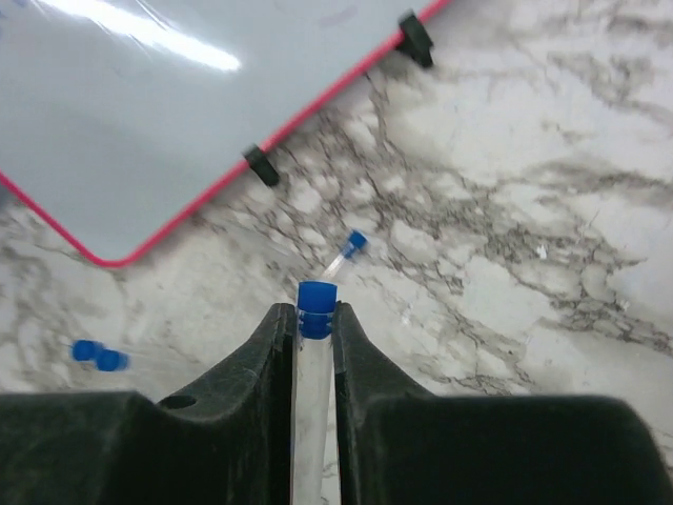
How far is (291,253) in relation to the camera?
34.5 centimetres

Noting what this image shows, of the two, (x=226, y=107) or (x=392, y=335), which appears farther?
(x=226, y=107)

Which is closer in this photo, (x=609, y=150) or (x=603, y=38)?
(x=609, y=150)

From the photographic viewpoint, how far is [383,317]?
0.311 m

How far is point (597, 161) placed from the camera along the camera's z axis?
302 millimetres

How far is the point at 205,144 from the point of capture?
343 millimetres

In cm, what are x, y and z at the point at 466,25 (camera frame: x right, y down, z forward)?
(10.3, -18.1, 36.4)

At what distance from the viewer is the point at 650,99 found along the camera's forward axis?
0.305 meters

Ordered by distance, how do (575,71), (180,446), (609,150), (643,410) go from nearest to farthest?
1. (180,446)
2. (643,410)
3. (609,150)
4. (575,71)

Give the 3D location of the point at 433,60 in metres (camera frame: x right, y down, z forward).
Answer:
(0.077, -0.152, 0.362)

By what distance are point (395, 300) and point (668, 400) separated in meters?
0.163

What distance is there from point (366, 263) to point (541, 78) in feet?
0.607

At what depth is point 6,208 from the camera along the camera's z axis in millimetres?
453

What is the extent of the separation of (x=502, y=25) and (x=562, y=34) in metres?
0.044

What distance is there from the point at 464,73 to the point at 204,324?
0.277 m

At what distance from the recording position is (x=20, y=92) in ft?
1.012

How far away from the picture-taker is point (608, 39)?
32.7 centimetres
